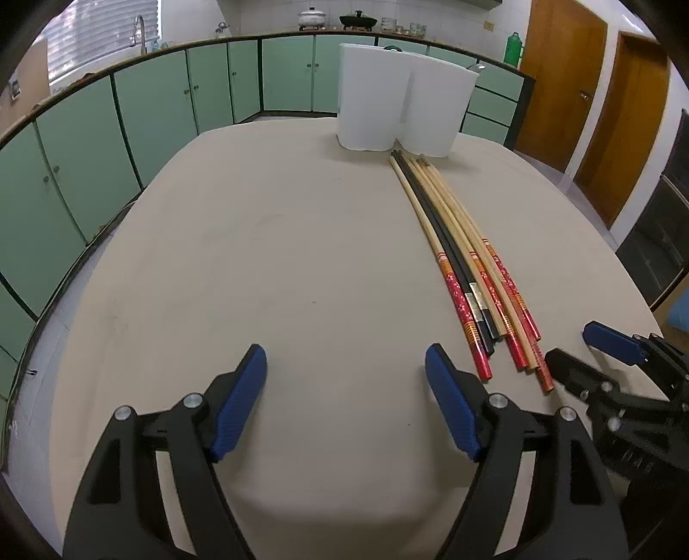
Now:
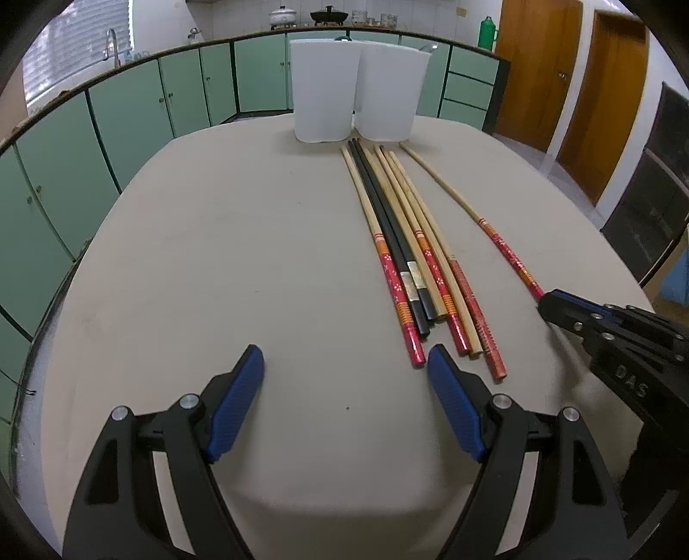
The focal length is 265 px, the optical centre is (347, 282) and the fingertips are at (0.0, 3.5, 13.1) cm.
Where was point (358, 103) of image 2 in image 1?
[404, 115]
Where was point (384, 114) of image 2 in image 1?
[427, 128]
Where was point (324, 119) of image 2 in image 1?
[369, 128]
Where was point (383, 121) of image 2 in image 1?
[426, 136]
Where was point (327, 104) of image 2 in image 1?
[374, 113]
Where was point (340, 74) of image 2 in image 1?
[390, 84]
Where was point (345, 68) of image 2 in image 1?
[395, 80]
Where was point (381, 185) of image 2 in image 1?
[432, 202]
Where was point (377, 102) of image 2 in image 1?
[421, 116]
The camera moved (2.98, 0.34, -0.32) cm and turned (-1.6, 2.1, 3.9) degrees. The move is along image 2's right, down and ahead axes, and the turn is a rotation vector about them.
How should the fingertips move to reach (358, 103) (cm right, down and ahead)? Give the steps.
Match in image 1: (404, 115)
Lens distortion: too large to triangulate
Estimated depth ≈ 24.4 cm
Right of the camera ≈ 1.2 cm
Down from the camera ≈ -19.8 cm
Offset = (right, down, depth) − fingertips = (1.2, -19.8, 24.4) − (0.0, 3.5, 13.1) = (1.2, -23.3, 11.3) cm
Would the fingertips close on that exact spot? no
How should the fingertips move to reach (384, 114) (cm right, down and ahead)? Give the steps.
Match in image 1: (427, 128)
Lens distortion: too large to triangulate
Estimated depth ≈ 25.0 cm
Right of the camera ≈ 4.1 cm
Down from the camera ≈ -18.7 cm
Offset = (right, down, depth) − fingertips = (4.1, -18.7, 25.0) − (0.0, 3.5, 13.1) = (4.1, -22.2, 11.9) cm
Would the fingertips close on that exact spot? no
